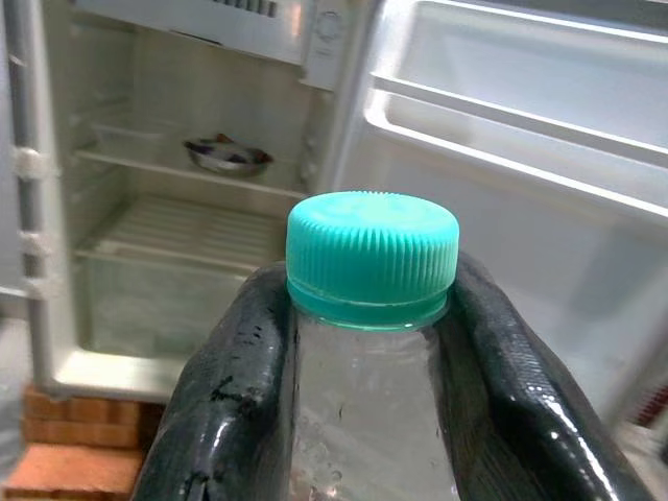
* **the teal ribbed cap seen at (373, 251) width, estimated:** 3 cm
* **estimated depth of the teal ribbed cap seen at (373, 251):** 7 cm
